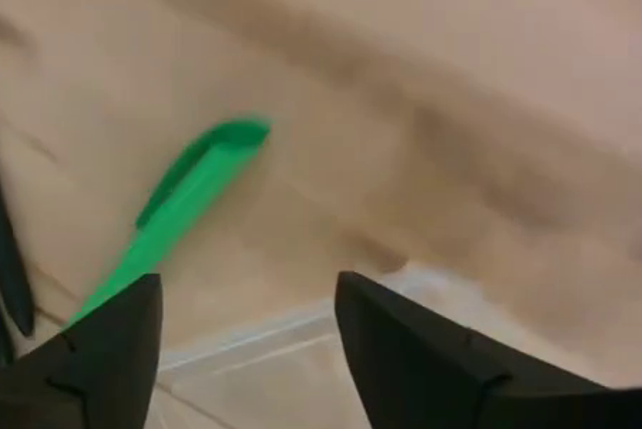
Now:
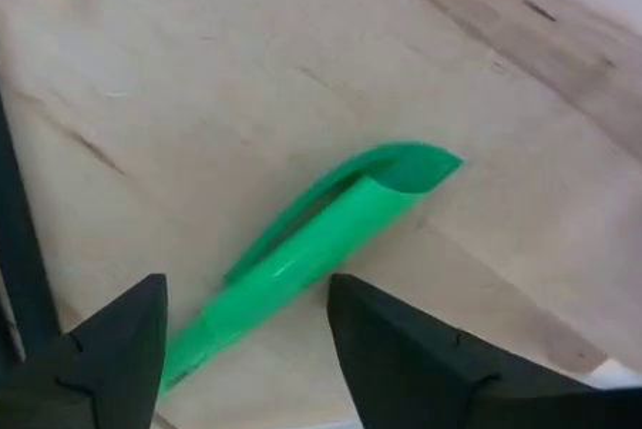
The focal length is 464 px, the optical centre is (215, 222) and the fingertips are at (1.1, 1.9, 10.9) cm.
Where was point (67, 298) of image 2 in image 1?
[31, 256]
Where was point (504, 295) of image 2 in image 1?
[329, 221]
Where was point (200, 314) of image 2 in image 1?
[125, 255]
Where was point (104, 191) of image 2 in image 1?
[51, 169]
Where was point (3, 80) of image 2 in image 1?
out of view
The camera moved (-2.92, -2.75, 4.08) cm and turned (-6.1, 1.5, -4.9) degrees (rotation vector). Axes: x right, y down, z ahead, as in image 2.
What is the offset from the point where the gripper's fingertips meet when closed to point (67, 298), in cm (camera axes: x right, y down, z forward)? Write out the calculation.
Same point in image 1: (31, 256)
Lens distortion: small
Without the rotation = (31, 256) rotated by (6.1, -1.5, 4.9) degrees = (17, 190)
Parallax in y = 190 - 298 = -108 px
Pixels from centre = 190 - 222 = -32 px
Depth = (focal length · move down - pixels from centre · move ahead) / parallax = (464 · (-2.75) - (-32) · 4.08) / (-108) = (-1276 - (-130.56)) / (-108) = -1145.44 / (-108) = 10.6 cm
Right of the camera = (x - centre x) · depth / focal length = (67 - 215) · 10.6 / 464 = -3.4 cm
Down from the camera = (y - centre y) · depth / focal length = (298 - 222) · 10.6 / 464 = 1.7 cm
From the fingertips = (right, down, depth) - fingertips = (-3.4, 1.7, 10.6) - (1.1, 1.9, 10.9) = (-4.5, -0.2, -0.3) cm
Between the fingers? maybe
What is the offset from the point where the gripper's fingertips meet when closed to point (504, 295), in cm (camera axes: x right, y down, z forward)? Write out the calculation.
Same point in image 1: (329, 221)
Lens distortion: small
Without the rotation = (329, 221) rotated by (6.1, -1.5, 4.9) degrees = (318, 181)
Parallax in x = 318 - 504 = -186 px
Pixels from centre = 318 - 215 = 103 px
Depth = (focal length · move right - pixels from centre · move ahead) / parallax = (464 · (-2.92) - 103 · 4.08) / (-186) = (-1354.88 - 420.24) / (-186) = -1775.12 / (-186) = 9.5 cm
Right of the camera = (x - centre x) · depth / focal length = (504 - 215) · 9.5 / 464 = 5.9 cm
Down from the camera = (y - centre y) · depth / focal length = (295 - 222) · 9.5 / 464 = 1.5 cm
From the fingertips = (right, down, depth) - fingertips = (5.9, 1.5, 9.5) - (1.1, 1.9, 10.9) = (4.8, -0.4, -1.4) cm
Between the fingers? maybe
